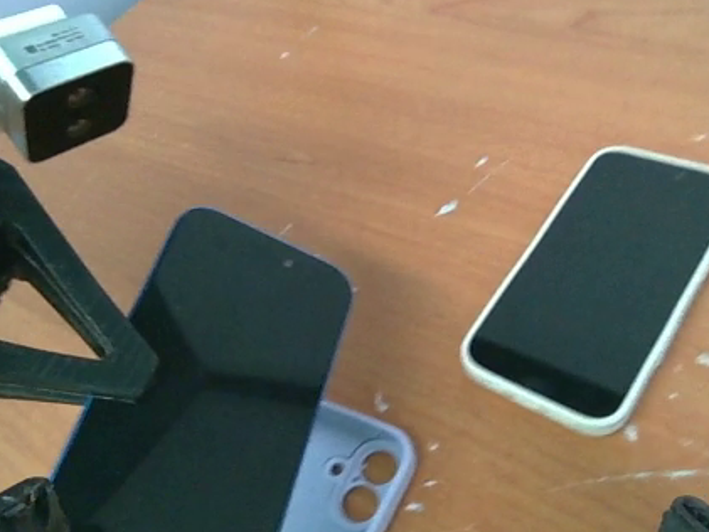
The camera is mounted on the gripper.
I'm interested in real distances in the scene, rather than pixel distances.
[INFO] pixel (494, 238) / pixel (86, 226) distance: 11 in
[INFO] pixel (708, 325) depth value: 11 in
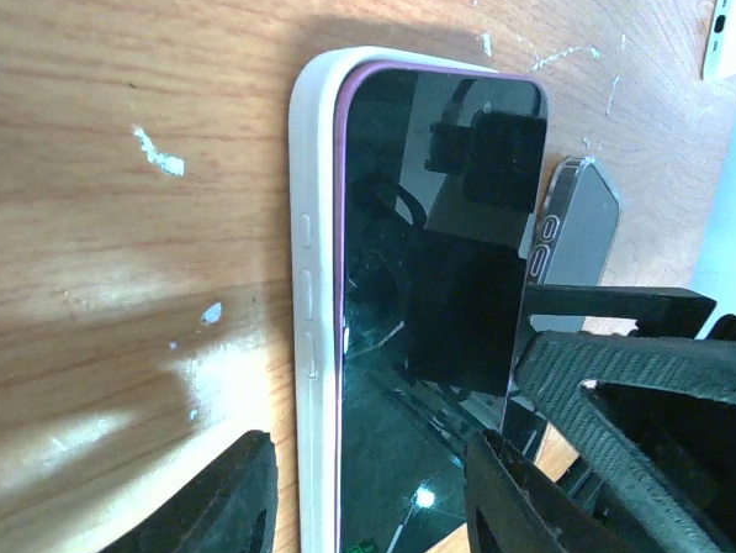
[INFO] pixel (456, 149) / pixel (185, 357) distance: 3 in
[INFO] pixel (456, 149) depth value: 4 in
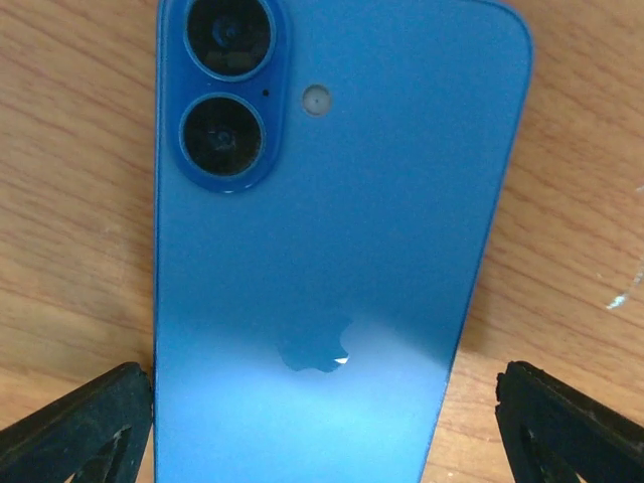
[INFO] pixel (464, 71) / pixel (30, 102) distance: 3 in
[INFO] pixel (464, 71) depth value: 3 in
